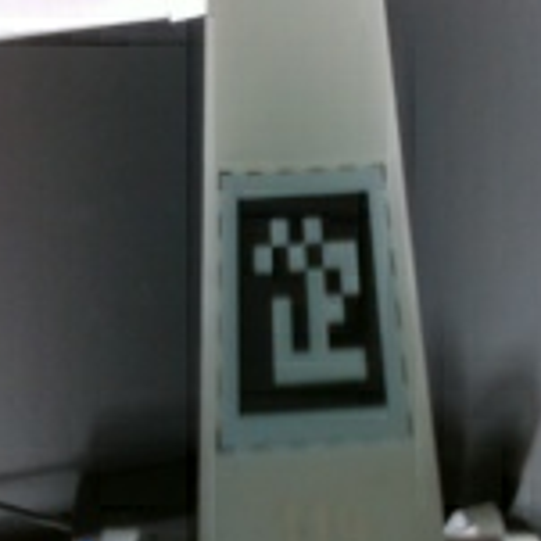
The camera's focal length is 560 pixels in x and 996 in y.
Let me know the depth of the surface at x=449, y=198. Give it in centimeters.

36.6 cm

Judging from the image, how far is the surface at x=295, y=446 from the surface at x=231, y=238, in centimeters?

2.1 cm

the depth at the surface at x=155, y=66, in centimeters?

30.9 cm

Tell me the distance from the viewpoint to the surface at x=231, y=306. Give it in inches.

3.2 in

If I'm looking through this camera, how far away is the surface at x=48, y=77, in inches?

12.2 in

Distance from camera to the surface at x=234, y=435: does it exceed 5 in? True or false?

False

